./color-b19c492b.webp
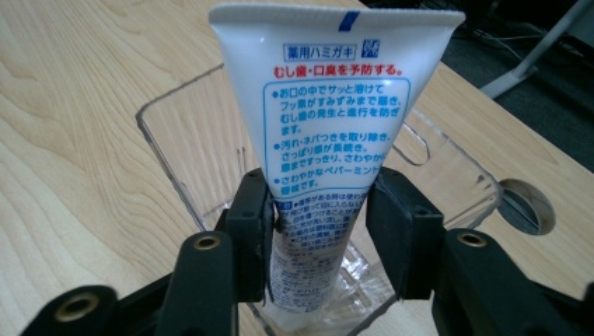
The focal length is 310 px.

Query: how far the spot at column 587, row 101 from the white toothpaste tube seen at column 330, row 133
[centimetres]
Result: 198
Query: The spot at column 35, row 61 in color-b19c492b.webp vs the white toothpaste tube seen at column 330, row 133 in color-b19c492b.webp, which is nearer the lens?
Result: white toothpaste tube seen at column 330, row 133 in color-b19c492b.webp
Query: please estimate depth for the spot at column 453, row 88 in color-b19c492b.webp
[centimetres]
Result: 31
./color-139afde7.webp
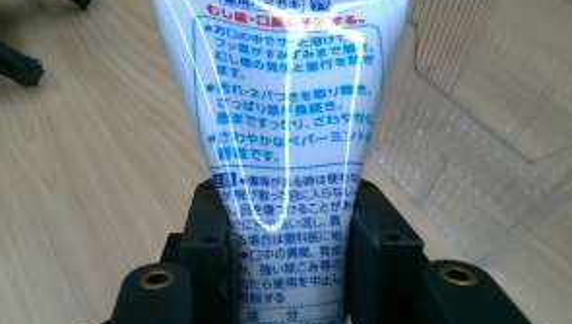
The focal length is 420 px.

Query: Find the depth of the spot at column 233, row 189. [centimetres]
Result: 8
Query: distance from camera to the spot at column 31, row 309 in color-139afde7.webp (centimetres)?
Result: 21
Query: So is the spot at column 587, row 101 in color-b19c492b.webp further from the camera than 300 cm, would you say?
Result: No.
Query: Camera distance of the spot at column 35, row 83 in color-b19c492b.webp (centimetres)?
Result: 25
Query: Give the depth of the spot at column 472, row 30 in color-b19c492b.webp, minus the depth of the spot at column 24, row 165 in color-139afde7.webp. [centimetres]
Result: 136
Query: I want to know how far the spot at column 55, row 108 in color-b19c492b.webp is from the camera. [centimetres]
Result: 24
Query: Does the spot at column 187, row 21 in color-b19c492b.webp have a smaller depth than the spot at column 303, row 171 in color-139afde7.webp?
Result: No.
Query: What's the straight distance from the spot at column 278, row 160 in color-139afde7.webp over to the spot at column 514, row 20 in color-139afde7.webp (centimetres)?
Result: 24
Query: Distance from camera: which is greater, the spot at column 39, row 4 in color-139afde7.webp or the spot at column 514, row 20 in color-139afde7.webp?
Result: spot at column 39, row 4 in color-139afde7.webp
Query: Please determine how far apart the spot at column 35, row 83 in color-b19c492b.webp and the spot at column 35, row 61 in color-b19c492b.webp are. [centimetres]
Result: 3
